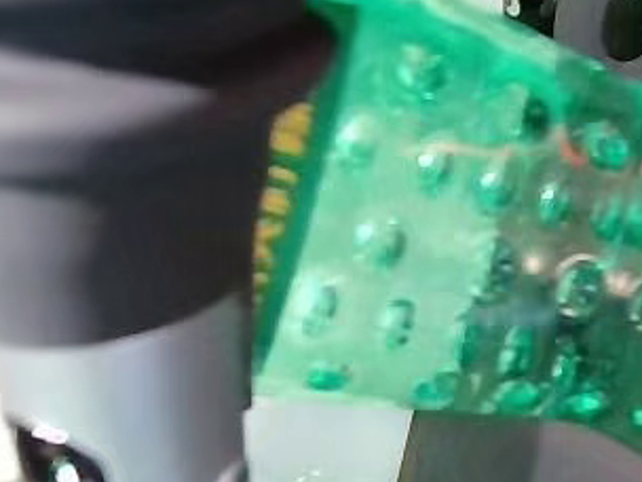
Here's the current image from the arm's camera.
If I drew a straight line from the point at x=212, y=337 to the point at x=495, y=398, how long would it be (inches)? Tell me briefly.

The point at x=212, y=337 and the point at x=495, y=398 are 2 inches apart.

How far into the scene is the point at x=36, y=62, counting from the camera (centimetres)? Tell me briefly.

The range from the camera to the point at x=36, y=62 is 5 centimetres.

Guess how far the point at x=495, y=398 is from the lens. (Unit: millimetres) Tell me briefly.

The estimated depth of the point at x=495, y=398 from the camera is 98 millimetres.

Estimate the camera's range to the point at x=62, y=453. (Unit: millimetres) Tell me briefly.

The distance from the camera to the point at x=62, y=453 is 73 millimetres.

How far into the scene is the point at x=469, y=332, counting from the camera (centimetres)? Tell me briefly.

The camera is separated from the point at x=469, y=332 by 9 centimetres.

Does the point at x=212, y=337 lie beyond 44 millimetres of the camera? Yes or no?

yes

